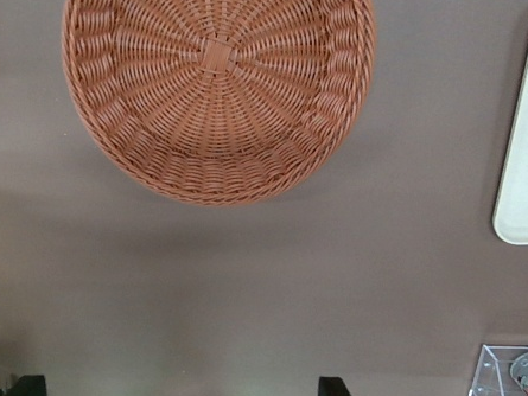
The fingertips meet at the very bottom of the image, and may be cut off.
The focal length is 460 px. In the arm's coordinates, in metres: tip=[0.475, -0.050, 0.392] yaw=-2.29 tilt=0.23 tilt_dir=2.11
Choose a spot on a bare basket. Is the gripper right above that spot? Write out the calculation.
Bare basket: pixel (217, 65)
Going straight down, the gripper lands at: (230, 157)
Error right in the image ≈ -0.013 m
Error up in the image ≈ 0.096 m
Image right, in the arm's axes = (cos(yaw), sin(yaw)) = (cos(-2.29), sin(-2.29)) = (-0.659, -0.752)
Image up, in the arm's axes = (-sin(yaw), cos(yaw)) = (0.752, -0.659)
Move = error right × image right + error up × image up = -0.013 × (-0.659, -0.752) + 0.096 × (0.752, -0.659) = (0.081, -0.053) m
New position = tip + move = (0.475, -0.050) + (0.081, -0.053) = (0.556, -0.103) m
Length of the move = √(0.081² + (-0.053)²) = 0.097 m
Lined up (within 0.02 m)? 0.097 ≥ 0.02, so no
